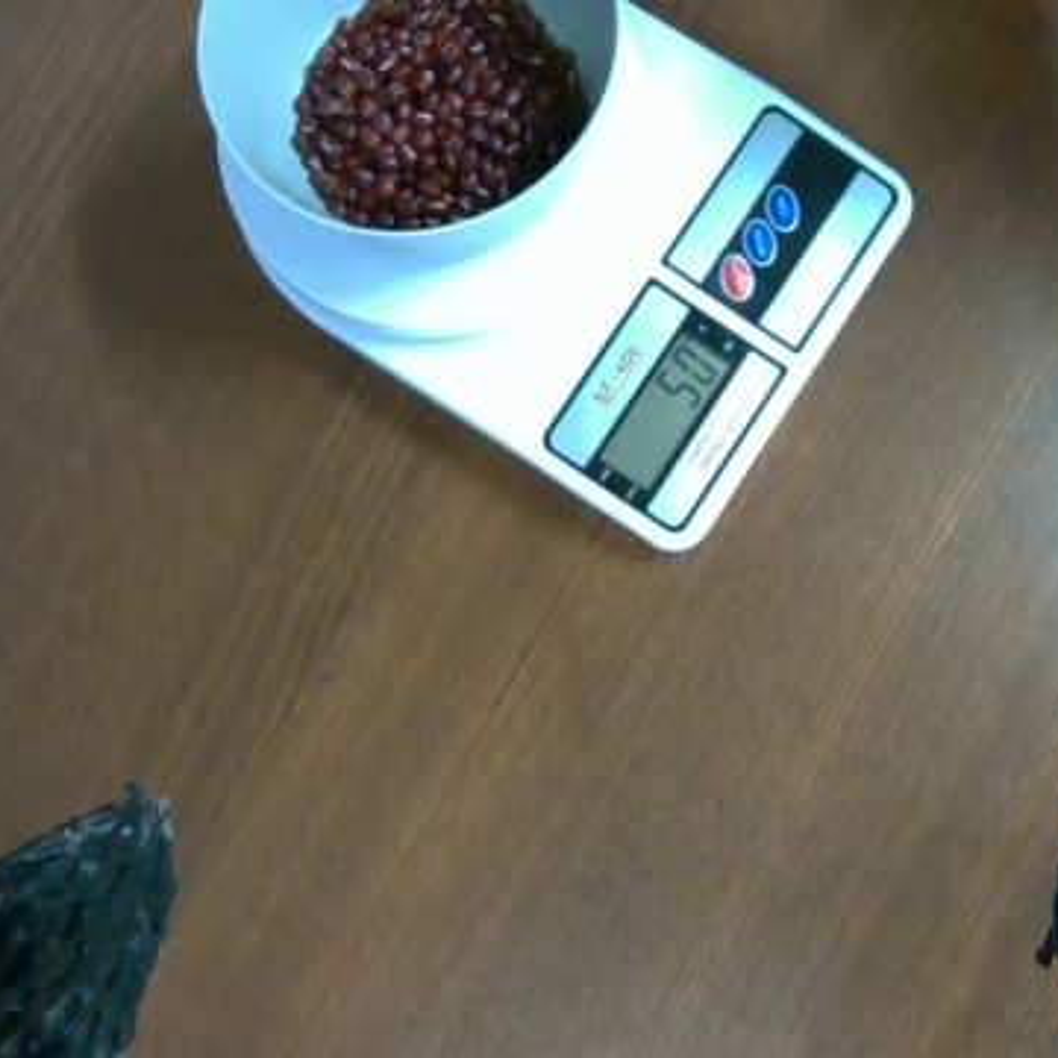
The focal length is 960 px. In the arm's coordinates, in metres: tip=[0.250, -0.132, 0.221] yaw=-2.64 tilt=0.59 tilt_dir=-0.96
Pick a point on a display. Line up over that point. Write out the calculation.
Display: pixel (665, 412)
Where the gripper would land: (671, 716)
Gap right in the image ≈ -0.003 m
Gap up in the image ≈ 0.101 m
Image right, in the arm's axes = (cos(yaw), sin(yaw)) = (cos(-2.64), sin(-2.64)) = (-0.877, -0.481)
Image up, in the arm's axes = (-sin(yaw), cos(yaw)) = (0.481, -0.877)
Move = gap right × image right + gap up × image up = -0.003 × (-0.877, -0.481) + 0.101 × (0.481, -0.877) = (0.051, -0.087) m
Target = tip + move = (0.250, -0.132) + (0.051, -0.087) = (0.301, -0.219) m
Distance to move = √(0.051² + (-0.087)²) = 0.101 m
Lined up before moving (within 0.02 m)? 0.101 ≥ 0.02, so no
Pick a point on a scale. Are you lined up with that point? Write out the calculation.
Scale: pixel (618, 339)
Where the gripper would land: (671, 716)
Gap right in the image ≈ -0.019 m
Gap up in the image ≈ 0.124 m
Image right, in the arm's axes = (cos(yaw), sin(yaw)) = (cos(-2.64), sin(-2.64)) = (-0.877, -0.481)
Image up, in the arm's axes = (-sin(yaw), cos(yaw)) = (0.481, -0.877)
Move = gap right × image right + gap up × image up = -0.019 × (-0.877, -0.481) + 0.124 × (0.481, -0.877) = (0.076, -0.100) m
Target = tip + move = (0.250, -0.132) + (0.076, -0.100) = (0.326, -0.232) m
Distance to move = √(0.076² + (-0.100)²) = 0.126 m
Lined up (within 0.02 m)? 0.126 ≥ 0.02, so no
